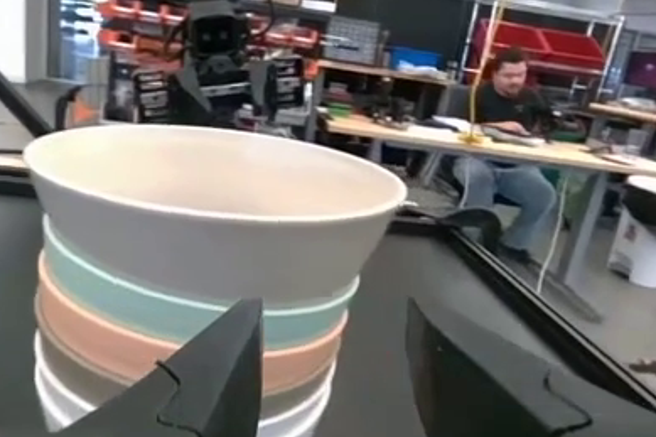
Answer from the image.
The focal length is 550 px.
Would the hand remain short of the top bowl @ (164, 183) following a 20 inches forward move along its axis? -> No.
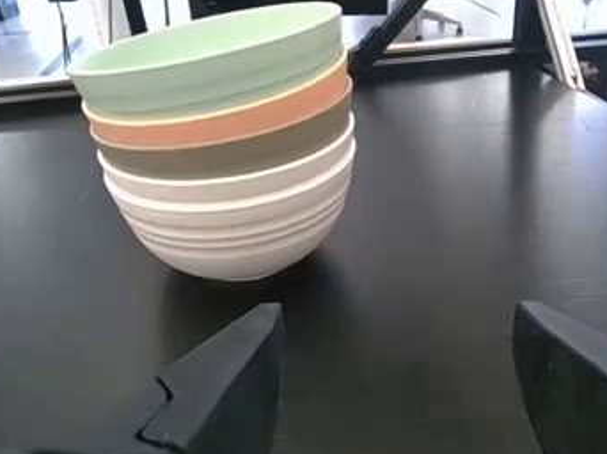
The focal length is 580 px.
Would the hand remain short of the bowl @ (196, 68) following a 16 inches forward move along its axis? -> No.
